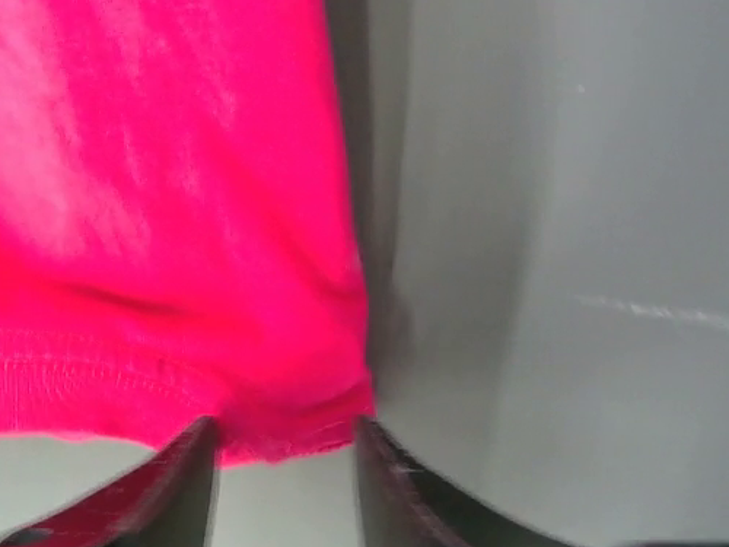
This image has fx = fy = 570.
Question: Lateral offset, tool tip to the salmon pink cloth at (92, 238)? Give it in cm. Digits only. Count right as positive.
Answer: -4.7

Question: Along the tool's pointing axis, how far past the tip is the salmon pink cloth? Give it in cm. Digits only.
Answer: 2.9

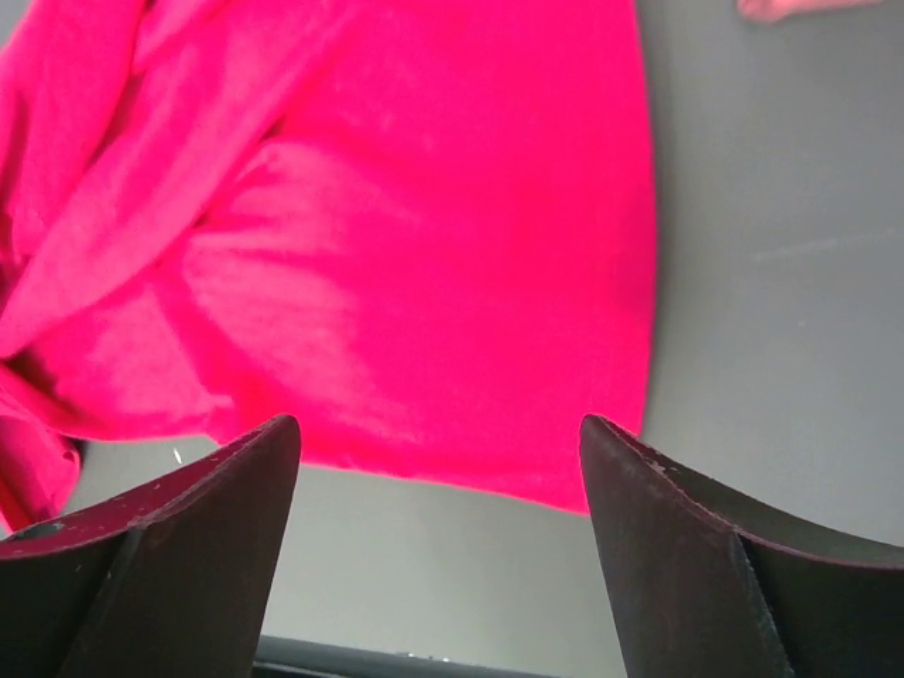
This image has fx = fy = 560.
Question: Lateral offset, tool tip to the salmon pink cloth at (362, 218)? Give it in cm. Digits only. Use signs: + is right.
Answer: -3.4

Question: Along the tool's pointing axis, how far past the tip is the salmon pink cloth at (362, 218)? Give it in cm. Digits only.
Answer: 11.3

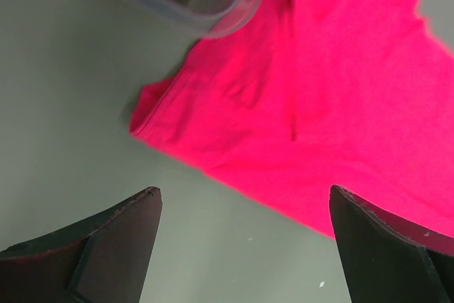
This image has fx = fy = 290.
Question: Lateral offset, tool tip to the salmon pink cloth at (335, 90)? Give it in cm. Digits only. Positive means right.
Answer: 10.9

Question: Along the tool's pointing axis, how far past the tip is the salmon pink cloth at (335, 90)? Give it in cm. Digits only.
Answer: 20.1

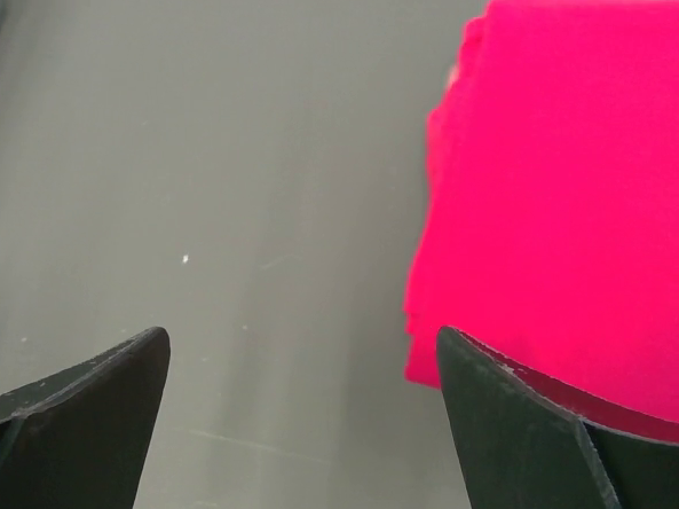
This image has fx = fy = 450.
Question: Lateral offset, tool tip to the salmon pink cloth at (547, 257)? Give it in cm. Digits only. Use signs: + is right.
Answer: 11.0

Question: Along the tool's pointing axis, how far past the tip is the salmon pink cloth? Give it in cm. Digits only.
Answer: 5.5

